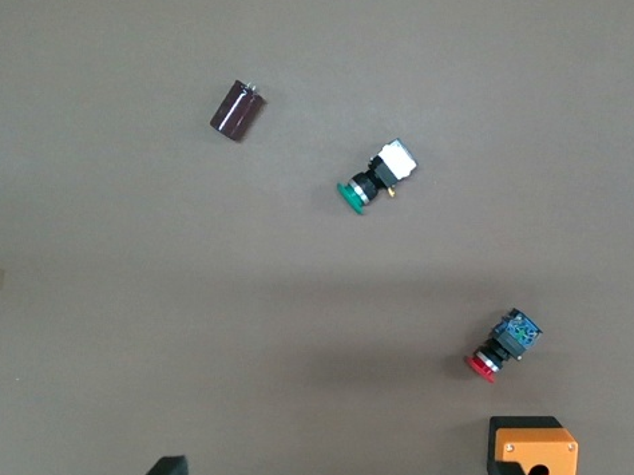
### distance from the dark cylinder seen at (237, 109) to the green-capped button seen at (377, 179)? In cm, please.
Approx. 15.1cm.

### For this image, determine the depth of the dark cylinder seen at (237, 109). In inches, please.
Approx. 19.6in.

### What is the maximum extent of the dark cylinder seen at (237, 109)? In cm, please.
Approx. 5.4cm.

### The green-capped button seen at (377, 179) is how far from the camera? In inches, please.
Approx. 20.2in.

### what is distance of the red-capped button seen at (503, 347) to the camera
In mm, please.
Approx. 548mm.

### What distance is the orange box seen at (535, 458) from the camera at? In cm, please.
Approx. 52.8cm.

